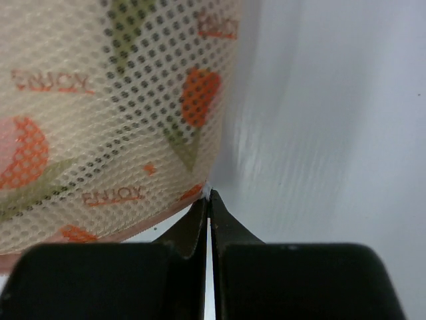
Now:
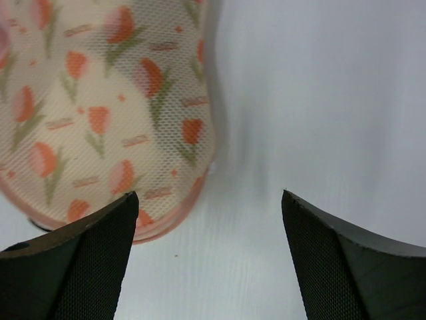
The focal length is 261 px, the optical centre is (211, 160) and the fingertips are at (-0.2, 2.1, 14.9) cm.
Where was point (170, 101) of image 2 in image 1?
[171, 6]
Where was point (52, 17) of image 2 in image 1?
out of view
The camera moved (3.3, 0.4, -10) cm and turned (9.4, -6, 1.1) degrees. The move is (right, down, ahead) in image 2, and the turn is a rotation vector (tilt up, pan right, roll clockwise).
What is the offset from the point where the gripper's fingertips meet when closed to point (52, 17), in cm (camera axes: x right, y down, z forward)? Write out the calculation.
Same point in image 1: out of view, so can't triangulate
Depth ~ 19.9 cm
Right of the camera ~ -12.3 cm
Down from the camera ~ -11.1 cm
Offset = (right, down, depth) - fingertips = (-12.3, -11.1, 19.9) - (-0.2, 2.1, 14.9) = (-12.1, -13.2, 5.0) cm
Between the fingers? no
